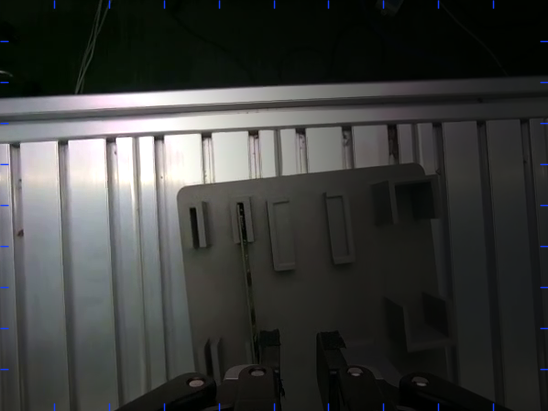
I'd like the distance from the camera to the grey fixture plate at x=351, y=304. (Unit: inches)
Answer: 11.7 inches
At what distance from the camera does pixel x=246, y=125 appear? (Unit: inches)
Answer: 12.1 inches
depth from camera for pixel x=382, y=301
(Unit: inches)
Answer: 11.7 inches
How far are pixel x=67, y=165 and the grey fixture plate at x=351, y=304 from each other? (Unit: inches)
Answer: 10.4 inches
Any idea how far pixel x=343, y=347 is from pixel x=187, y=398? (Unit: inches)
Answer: 2.6 inches
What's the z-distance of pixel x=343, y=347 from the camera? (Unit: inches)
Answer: 5.5 inches
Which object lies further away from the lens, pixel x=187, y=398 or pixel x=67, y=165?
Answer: Pixel x=67, y=165
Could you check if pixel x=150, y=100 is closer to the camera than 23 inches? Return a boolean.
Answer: True
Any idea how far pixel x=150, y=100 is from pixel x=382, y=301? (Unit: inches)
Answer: 10.1 inches
